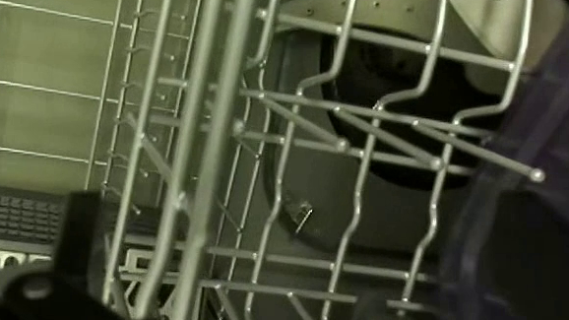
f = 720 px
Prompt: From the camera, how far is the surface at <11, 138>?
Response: 634 mm.

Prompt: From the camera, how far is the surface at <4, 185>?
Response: 641 mm.

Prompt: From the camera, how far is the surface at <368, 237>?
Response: 796 mm.

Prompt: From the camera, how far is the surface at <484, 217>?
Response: 338 mm.

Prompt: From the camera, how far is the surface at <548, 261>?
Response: 149 mm.

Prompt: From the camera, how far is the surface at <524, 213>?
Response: 159 mm.

